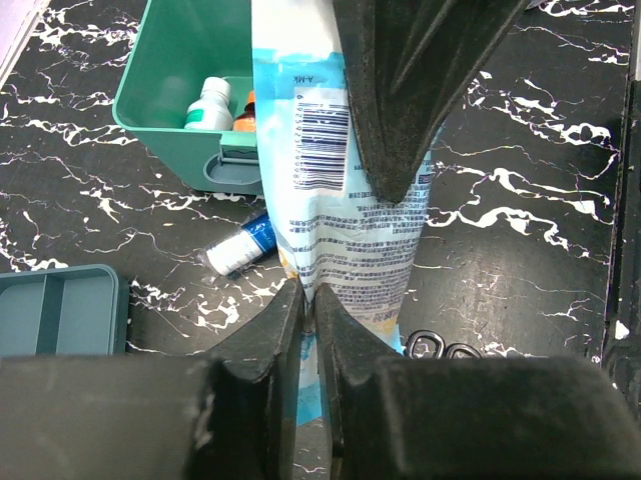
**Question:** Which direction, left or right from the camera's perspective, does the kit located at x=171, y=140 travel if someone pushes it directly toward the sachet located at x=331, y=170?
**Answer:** Right

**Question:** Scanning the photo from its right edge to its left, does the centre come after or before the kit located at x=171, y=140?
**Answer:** Before

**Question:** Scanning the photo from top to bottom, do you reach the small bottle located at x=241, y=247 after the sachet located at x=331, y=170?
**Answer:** Yes

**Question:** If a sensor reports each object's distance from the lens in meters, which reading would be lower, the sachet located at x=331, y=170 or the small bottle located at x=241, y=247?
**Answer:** The sachet

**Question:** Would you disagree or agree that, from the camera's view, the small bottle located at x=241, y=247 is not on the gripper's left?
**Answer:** Disagree

